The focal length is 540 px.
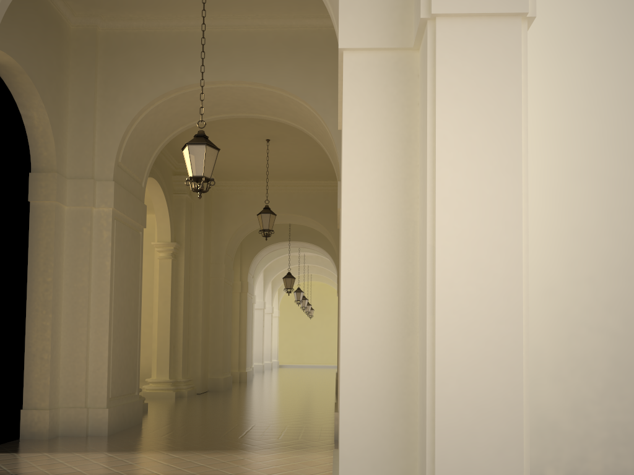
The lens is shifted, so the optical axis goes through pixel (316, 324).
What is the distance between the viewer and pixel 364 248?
12.8ft

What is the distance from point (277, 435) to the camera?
859cm

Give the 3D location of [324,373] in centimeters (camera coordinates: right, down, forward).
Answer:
(38, 269, 2920)

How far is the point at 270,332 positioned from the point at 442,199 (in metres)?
31.1

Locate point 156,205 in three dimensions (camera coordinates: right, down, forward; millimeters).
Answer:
(-4305, -3201, 14584)

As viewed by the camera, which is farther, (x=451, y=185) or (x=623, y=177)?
(x=623, y=177)

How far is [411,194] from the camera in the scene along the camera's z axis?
3.89 meters

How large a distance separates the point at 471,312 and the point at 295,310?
1590 inches

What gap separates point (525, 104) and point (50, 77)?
7.31 m

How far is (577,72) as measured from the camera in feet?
17.4

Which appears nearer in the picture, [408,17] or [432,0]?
[432,0]

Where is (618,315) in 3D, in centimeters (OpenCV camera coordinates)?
(288, -8, 518)

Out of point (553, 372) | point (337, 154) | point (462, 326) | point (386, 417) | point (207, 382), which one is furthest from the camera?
point (207, 382)

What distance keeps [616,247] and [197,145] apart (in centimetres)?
488

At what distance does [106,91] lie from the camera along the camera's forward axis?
28.4 feet

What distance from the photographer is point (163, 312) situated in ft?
49.0

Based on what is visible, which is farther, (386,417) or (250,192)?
(250,192)

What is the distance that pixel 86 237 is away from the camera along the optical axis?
8.47m

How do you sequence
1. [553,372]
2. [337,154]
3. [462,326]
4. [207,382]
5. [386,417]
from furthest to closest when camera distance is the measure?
[207,382]
[337,154]
[553,372]
[386,417]
[462,326]

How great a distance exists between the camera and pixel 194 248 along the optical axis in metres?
16.1

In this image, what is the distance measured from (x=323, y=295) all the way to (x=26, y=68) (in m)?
36.6

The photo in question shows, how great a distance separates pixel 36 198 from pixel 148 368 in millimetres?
14109

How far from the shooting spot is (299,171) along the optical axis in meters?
16.0
